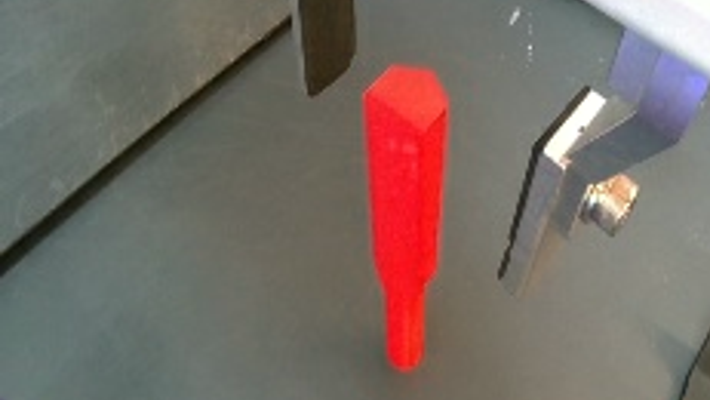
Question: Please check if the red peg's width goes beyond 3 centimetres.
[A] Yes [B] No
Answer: B

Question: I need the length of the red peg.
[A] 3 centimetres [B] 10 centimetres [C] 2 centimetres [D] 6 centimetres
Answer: B

